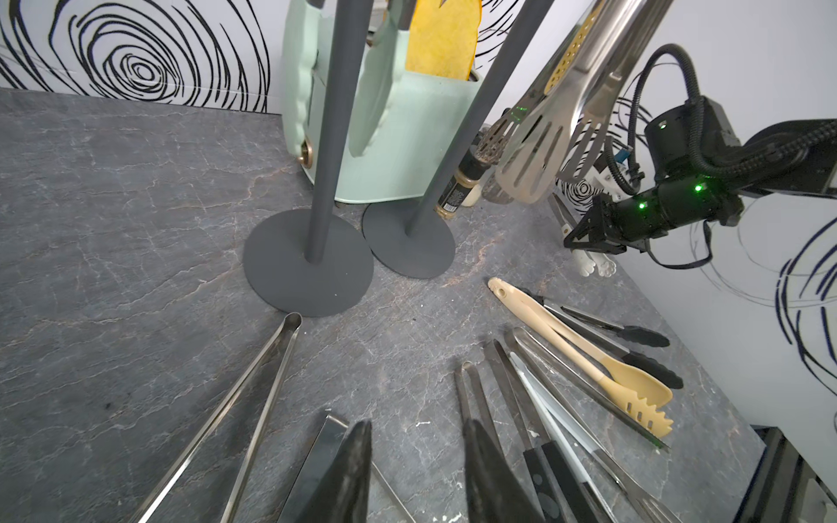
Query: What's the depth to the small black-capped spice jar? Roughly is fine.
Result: 40 cm.
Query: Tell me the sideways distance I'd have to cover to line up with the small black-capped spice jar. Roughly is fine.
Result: Right: 7 cm.
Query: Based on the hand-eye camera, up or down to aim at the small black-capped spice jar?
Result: Up.
